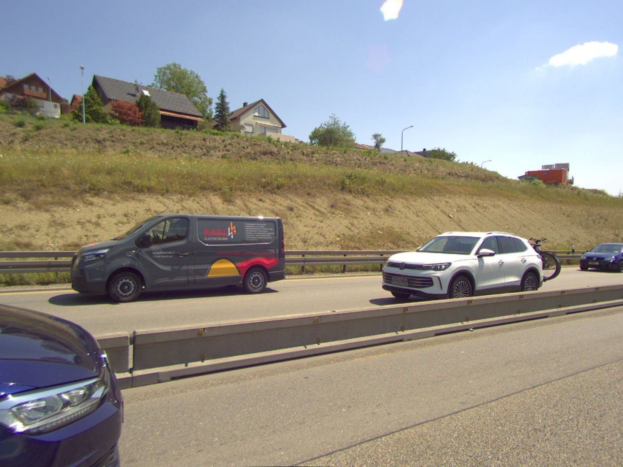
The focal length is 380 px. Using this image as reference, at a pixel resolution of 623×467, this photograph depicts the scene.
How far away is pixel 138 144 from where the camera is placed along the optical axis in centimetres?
3323

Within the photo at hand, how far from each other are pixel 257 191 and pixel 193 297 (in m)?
14.7

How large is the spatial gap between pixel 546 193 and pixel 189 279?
50.2 meters

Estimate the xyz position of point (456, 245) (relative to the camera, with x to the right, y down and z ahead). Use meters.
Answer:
(3.98, 0.31, 10.75)

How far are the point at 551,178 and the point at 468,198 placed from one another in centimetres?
5322

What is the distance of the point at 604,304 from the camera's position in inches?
357

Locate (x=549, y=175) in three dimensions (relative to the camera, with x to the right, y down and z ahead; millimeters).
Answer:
(46693, -10924, 77933)

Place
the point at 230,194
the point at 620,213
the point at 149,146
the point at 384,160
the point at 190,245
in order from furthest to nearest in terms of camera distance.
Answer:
the point at 620,213
the point at 384,160
the point at 149,146
the point at 230,194
the point at 190,245

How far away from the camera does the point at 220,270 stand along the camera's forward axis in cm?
918

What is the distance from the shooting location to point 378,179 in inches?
1221

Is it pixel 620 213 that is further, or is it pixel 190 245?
pixel 620 213

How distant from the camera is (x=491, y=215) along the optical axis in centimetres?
3371

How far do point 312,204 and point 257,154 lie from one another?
16.8 metres

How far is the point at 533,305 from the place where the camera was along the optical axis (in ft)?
25.5

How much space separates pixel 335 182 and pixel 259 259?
60.5 ft

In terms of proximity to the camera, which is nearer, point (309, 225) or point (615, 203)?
point (309, 225)

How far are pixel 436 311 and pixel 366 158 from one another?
41.5 meters

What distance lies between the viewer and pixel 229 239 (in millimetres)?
9264

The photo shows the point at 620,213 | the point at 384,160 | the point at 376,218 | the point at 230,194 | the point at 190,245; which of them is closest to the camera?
the point at 190,245

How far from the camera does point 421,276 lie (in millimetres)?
8934

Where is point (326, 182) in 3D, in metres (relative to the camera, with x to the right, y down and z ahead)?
(0.99, -3.45, 26.97)

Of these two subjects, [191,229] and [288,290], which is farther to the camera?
[288,290]

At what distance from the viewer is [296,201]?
23025 millimetres
